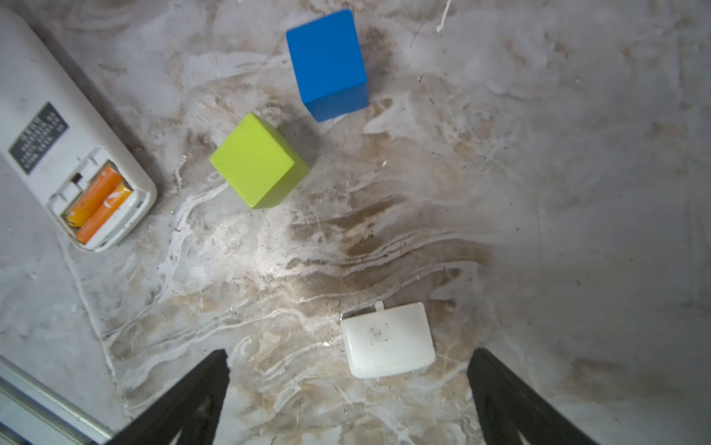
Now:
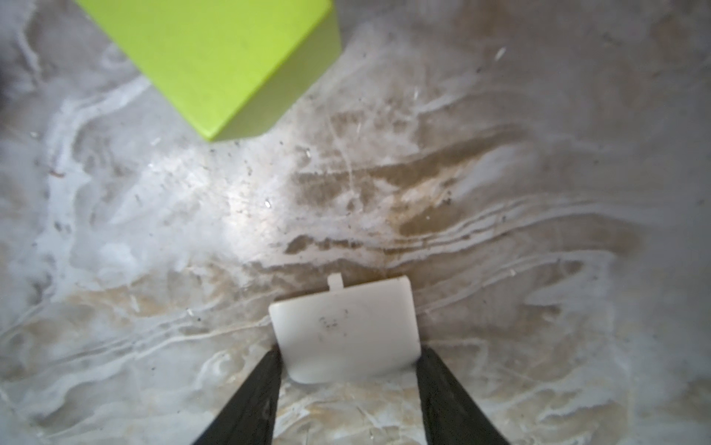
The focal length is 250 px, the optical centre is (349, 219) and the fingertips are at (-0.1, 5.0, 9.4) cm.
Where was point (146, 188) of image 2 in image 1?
[217, 235]
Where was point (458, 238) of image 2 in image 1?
[381, 256]
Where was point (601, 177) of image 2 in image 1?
[453, 218]
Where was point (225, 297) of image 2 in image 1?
[251, 298]
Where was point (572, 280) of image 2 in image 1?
[457, 281]
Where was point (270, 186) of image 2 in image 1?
[278, 231]
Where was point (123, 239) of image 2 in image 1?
[202, 263]
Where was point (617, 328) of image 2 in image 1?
[499, 316]
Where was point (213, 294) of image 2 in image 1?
[245, 296]
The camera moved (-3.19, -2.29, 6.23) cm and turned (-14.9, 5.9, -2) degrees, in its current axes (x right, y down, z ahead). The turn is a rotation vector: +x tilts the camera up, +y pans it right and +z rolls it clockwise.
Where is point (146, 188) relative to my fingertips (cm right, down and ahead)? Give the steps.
Same point in image 1: (217, 235)
Lens distortion: small
Without the rotation = (217, 235) rotated by (14.9, -5.9, 2) degrees = (179, 163)
Parallax in x = 179 - 146 = 33 px
Pixels from centre = 179 - 349 = -170 px
Depth = (focal length * move right - pixels from centre * move ahead) / parallax = (250 * (-3.19) - (-170) * 6.23) / 33 = (-797.5 - (-1059.1)) / 33 = 261.6 / 33 = 7.9 cm
Right of the camera = (x - centre x) * depth / focal length = (146 - 349) * 7.9 / 250 = -6.4 cm
Down from the camera = (y - centre y) * depth / focal length = (188 - 219) * 7.9 / 250 = -1.0 cm
From the fingertips = (right, down, depth) - fingertips = (-6.4, -1.0, 7.9) - (-0.1, 5.0, 9.4) = (-6.3, -6.0, -1.5) cm
Between the fingers? no
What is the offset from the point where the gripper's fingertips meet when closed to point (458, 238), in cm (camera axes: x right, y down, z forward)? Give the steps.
Same point in image 1: (381, 256)
Lens distortion: small
Without the rotation = (381, 256) rotated by (14.9, -5.9, 2) degrees = (355, 191)
Parallax in x = 355 - 458 = -103 px
Pixels from centre = 355 - 349 = 6 px
Depth = (focal length * move right - pixels from centre * move ahead) / parallax = (250 * (-3.19) - 6 * 6.23) / (-103) = (-797.5 - 37.38) / (-103) = -834.88 / (-103) = 8.1 cm
Right of the camera = (x - centre x) * depth / focal length = (458 - 349) * 8.1 / 250 = 3.5 cm
Down from the camera = (y - centre y) * depth / focal length = (238 - 219) * 8.1 / 250 = 0.6 cm
From the fingertips = (right, down, depth) - fingertips = (3.5, 0.6, 8.1) - (-0.1, 5.0, 9.4) = (3.6, -4.4, -1.3) cm
Between the fingers? no
